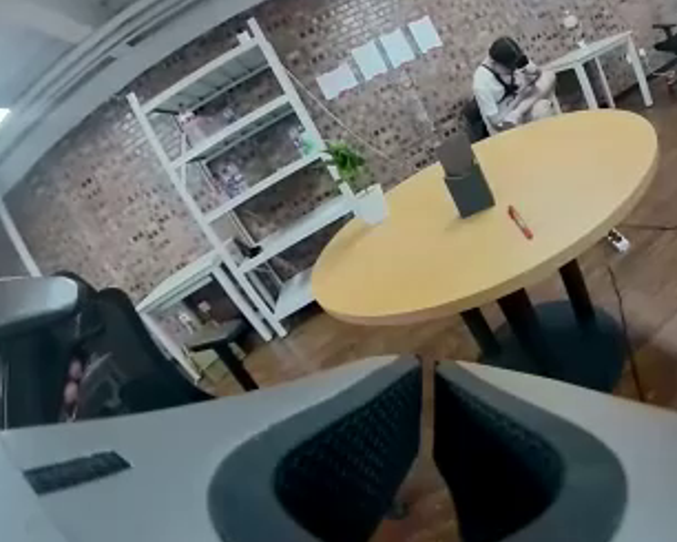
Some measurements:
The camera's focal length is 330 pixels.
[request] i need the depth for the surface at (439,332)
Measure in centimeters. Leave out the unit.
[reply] 158.2
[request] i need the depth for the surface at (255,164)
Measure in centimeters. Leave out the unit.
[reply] 273.1
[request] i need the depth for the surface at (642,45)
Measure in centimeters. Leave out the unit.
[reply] 212.3
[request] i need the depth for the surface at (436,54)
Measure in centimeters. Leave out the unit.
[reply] 233.3
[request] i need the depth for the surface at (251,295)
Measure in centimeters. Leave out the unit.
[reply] 247.2
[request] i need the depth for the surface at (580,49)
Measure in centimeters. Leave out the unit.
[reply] 195.6
